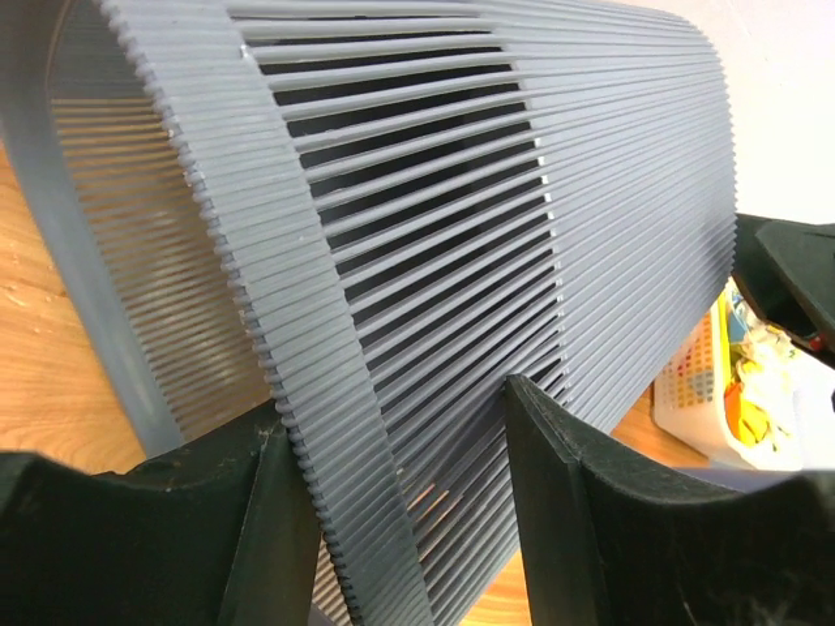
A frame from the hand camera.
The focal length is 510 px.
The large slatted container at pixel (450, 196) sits 55 mm from the gripper's fingertips.
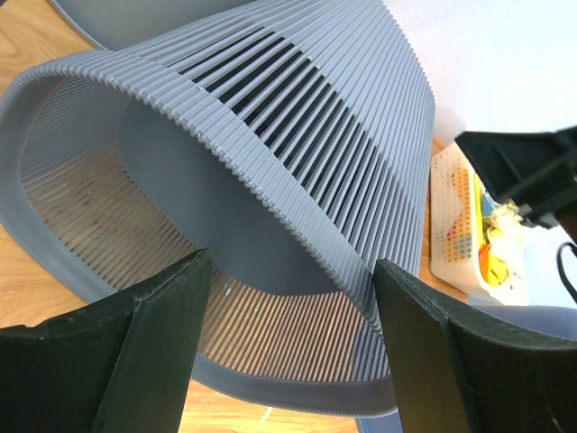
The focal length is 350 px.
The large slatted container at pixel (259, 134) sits 55 mm from the gripper's fingertips.
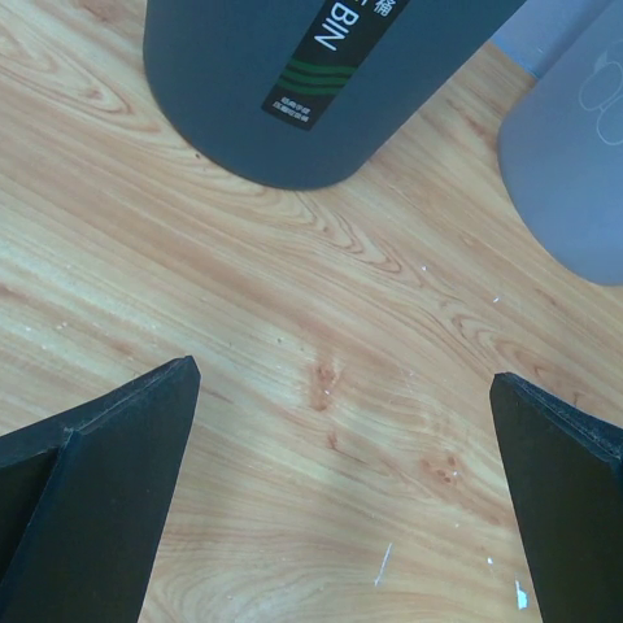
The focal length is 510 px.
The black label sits 143 mm from the gripper's fingertips.
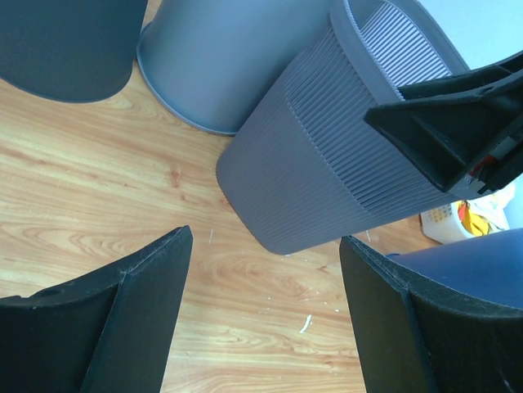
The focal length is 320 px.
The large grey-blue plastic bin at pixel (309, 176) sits 217 mm from the gripper's fingertips.
